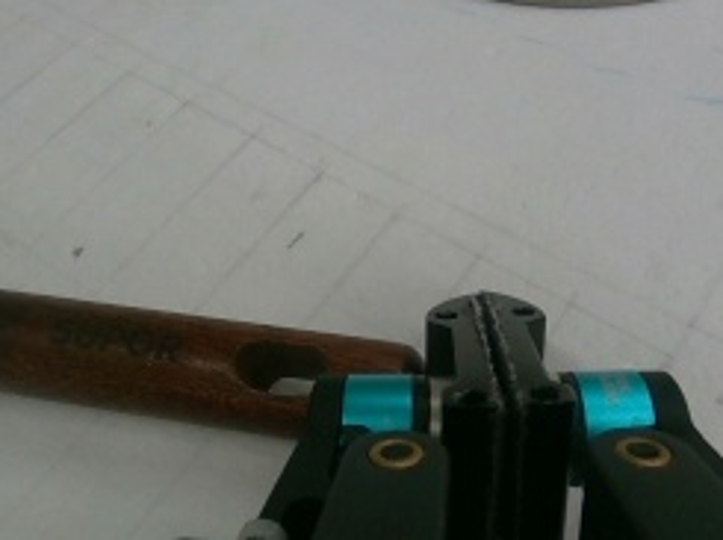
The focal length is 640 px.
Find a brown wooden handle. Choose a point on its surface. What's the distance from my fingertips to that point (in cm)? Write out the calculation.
Where the fingertips would meet: at (463, 364), depth ≈ 11.2 cm
Brown wooden handle: at (190, 367), depth ≈ 9.5 cm
Ahead = object depth − fingertip depth = 9.5 − 11.2 = -1.7 cm
Right of the fingertips ≈ -4.2 cm
Down from the fingertips ≈ 0.0 cm
Total distance = √(ahead² + right² + down²) = √((-1.7)² + (-4.2)² + 0.0²) = 4.5 cm
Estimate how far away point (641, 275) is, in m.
0.12
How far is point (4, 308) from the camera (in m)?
0.11
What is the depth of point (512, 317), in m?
0.09
